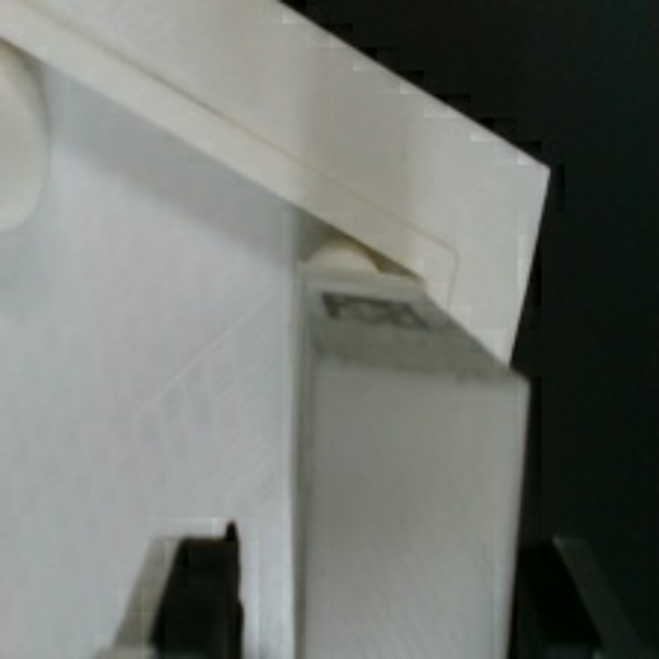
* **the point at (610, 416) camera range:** 17 centimetres
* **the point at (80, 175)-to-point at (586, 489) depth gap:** 2 centimetres
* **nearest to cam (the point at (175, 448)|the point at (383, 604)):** the point at (383, 604)
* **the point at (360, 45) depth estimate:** 15 centimetres
